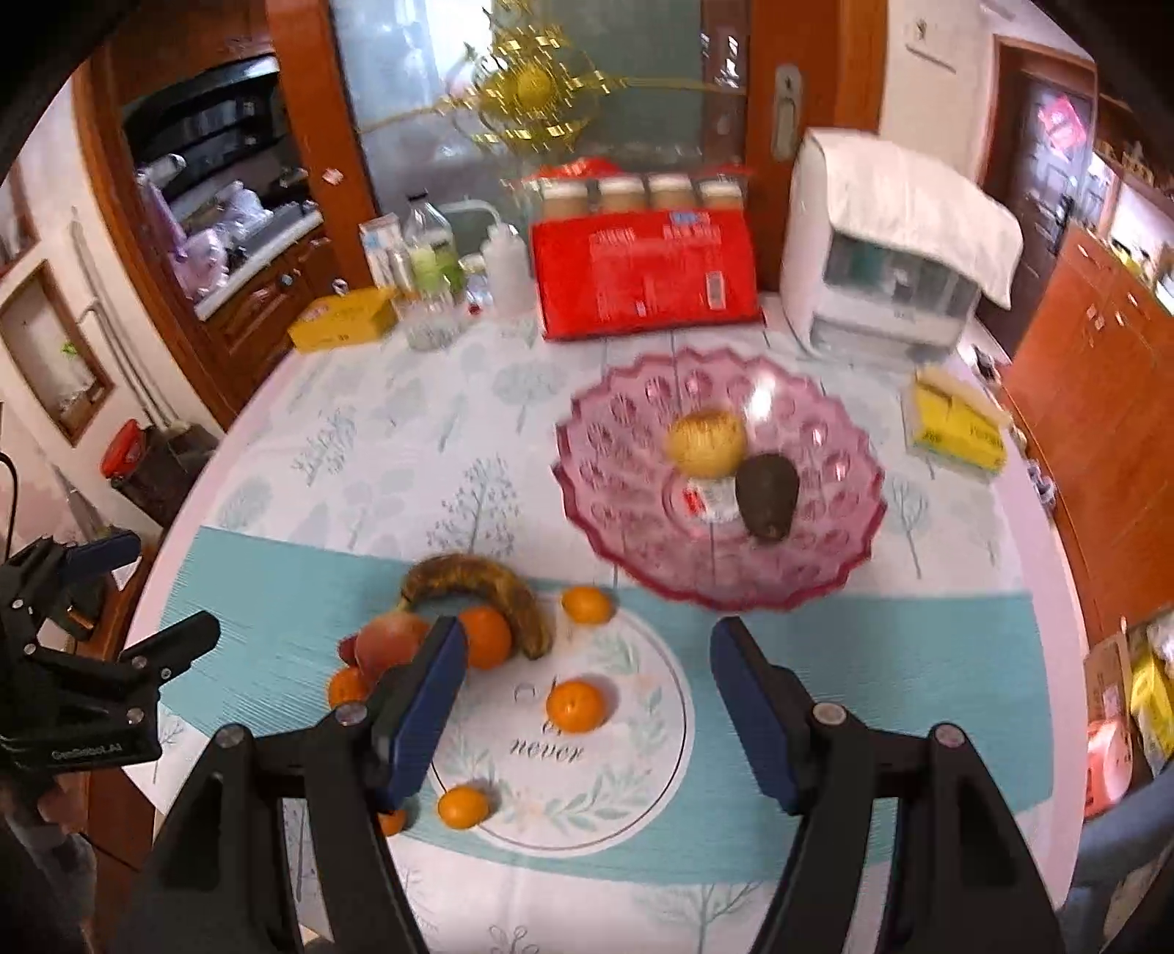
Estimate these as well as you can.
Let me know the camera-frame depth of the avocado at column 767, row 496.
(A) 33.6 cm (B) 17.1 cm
A
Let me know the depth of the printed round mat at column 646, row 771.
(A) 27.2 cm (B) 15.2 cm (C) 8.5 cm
A
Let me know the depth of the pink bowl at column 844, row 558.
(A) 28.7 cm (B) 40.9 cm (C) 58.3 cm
A
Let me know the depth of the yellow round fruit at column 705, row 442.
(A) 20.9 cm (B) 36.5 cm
B
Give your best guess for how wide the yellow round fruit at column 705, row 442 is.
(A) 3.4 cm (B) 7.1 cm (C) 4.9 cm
B
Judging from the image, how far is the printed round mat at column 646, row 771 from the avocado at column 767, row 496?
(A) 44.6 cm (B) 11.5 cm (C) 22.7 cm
C
